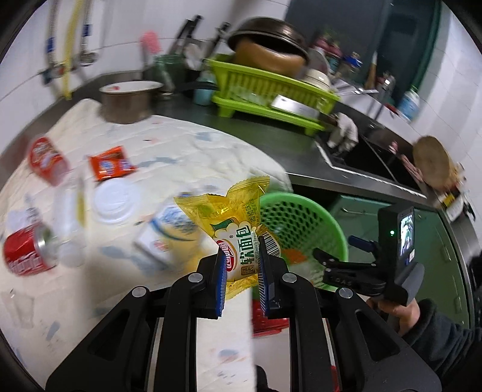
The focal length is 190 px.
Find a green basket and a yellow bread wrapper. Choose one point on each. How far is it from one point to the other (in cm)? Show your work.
Green basket: at (303, 226), depth ~ 51.2 cm
Yellow bread wrapper: at (230, 218), depth ~ 13.0 cm
Gap in the image plane ~ 20.0 cm
Depth gap = 51.2 - 13.0 = 38.2 cm
Total distance = sqrt(gap in the image plane**2 + depth gap**2) = sqrt(20.0**2 + 38.2**2) = 43.1 cm
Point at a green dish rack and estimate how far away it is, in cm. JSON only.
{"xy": [246, 89], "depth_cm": 47.4}
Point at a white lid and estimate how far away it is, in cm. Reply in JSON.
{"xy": [116, 197], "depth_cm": 24.0}
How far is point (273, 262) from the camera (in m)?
0.096
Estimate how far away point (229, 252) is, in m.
0.121
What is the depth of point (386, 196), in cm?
51.2
